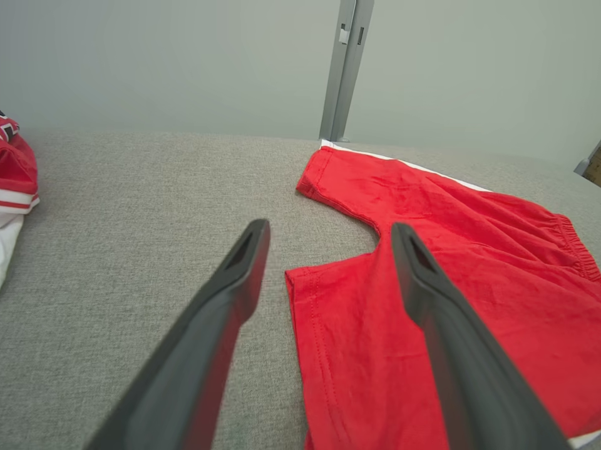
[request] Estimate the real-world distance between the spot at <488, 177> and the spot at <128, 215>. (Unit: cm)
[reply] The spot at <128, 215> lies at a distance from the spot at <488, 177> of about 47.5 cm.
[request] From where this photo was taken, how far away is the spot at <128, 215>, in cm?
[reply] By my estimate, the spot at <128, 215> is 26.3 cm from the camera.
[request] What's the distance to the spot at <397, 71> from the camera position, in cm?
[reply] The spot at <397, 71> is at a depth of 71.9 cm.
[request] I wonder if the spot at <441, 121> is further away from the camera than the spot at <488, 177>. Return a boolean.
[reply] True
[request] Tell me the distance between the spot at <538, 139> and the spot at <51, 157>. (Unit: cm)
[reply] The Euclidean distance from the spot at <538, 139> to the spot at <51, 157> measures 123.0 cm.
